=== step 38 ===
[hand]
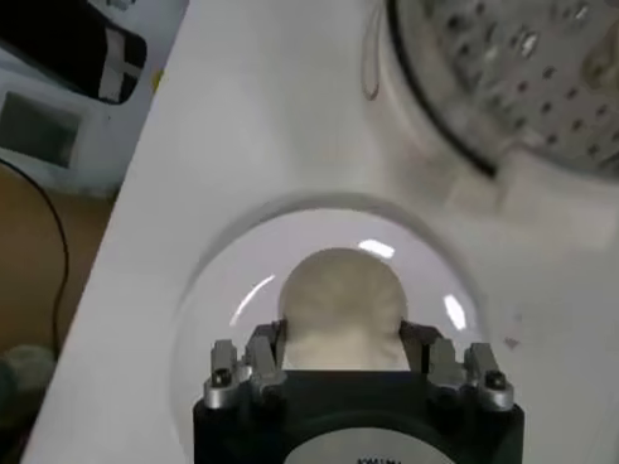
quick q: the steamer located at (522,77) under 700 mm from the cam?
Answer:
Yes.
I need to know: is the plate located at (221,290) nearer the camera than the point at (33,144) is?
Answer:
Yes.
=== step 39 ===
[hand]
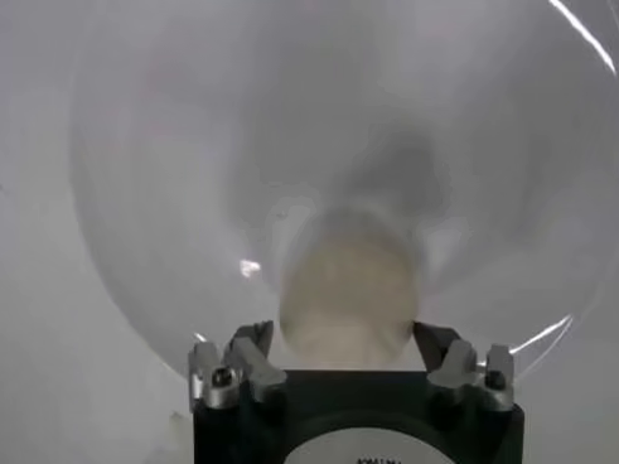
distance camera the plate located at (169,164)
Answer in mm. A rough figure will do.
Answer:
In camera coordinates, the plate located at (169,164) has a depth of 249 mm.
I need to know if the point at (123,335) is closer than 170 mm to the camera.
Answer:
No.
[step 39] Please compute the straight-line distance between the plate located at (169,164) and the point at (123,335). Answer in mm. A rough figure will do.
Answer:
The distance separating the plate located at (169,164) and the point at (123,335) is roughly 114 mm.
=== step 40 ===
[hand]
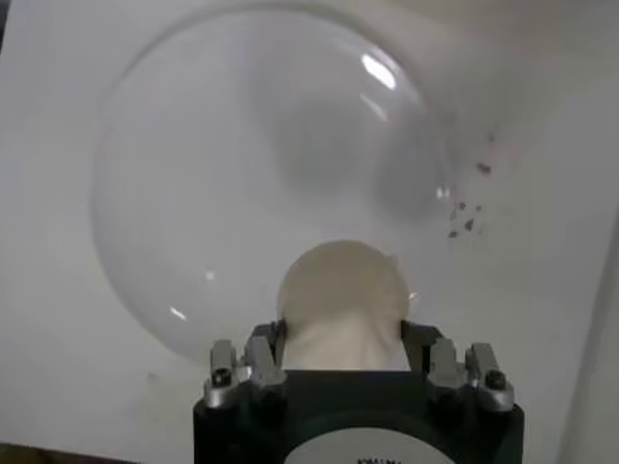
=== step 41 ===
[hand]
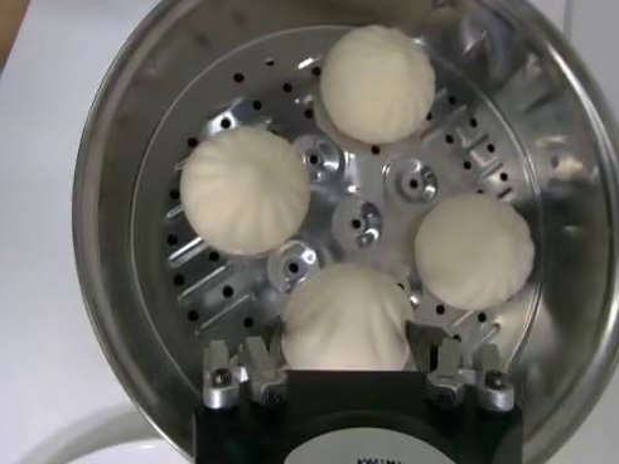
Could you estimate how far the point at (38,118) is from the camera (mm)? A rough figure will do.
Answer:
The distance from the camera to the point at (38,118) is 402 mm.
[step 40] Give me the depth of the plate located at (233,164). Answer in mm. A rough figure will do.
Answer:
Seen from the camera, the plate located at (233,164) lies at a depth of 356 mm.
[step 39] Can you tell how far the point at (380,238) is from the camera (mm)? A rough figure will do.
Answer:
The distance from the camera to the point at (380,238) is 250 mm.
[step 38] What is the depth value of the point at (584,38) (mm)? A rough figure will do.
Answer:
The camera is separated from the point at (584,38) by 313 mm.
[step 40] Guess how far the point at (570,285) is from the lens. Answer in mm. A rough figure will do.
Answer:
The point at (570,285) has a depth from the camera of 382 mm.
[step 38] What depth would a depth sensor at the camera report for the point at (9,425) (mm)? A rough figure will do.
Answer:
The point at (9,425) sits 926 mm from the camera.
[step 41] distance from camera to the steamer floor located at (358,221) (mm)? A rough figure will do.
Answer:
The camera depth at the steamer floor located at (358,221) is 278 mm.
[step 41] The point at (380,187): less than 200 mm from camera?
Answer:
No.
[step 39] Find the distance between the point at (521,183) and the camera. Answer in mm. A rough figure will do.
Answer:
The camera sees the point at (521,183) at a depth of 245 mm.
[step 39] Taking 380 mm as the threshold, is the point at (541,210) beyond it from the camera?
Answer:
No.
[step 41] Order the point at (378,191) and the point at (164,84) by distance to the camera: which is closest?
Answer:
Between the point at (378,191) and the point at (164,84), the one closer to the camera is the point at (164,84).
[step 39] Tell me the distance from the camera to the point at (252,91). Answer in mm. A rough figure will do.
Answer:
The distance between the lens and the point at (252,91) is 245 mm.
